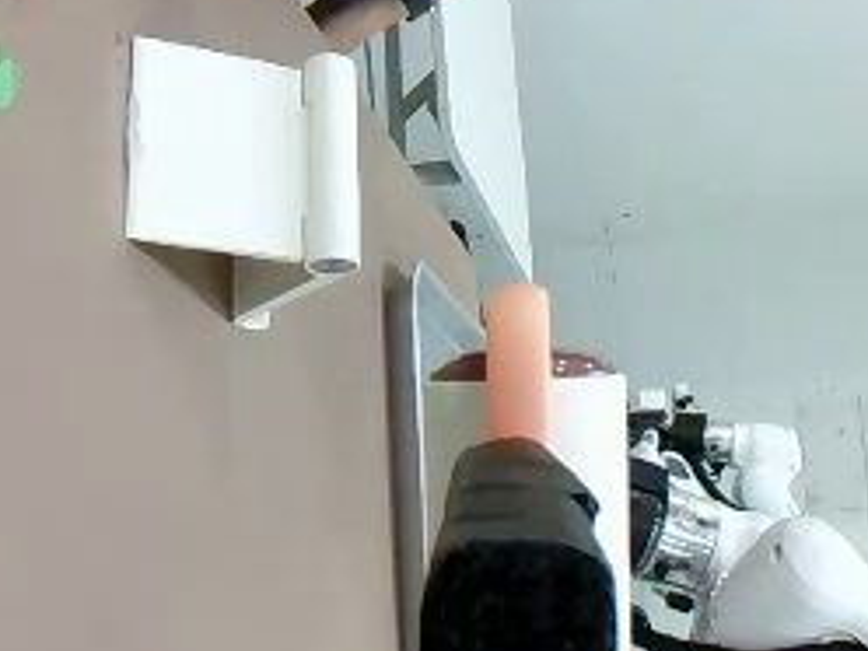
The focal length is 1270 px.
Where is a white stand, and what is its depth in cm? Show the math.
Location: (236, 141)
Endpoints: (127, 183), (358, 183)
Size in the image = 358 − 127 = 231 px
True size ≈ 10.9 cm
Distance from the camera = focal length × true size ÷ size in the image = 1270 × 10.9 ÷ 231 = 59.9 cm
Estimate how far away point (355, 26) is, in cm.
102.9
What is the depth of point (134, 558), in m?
0.53
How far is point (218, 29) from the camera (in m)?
0.69
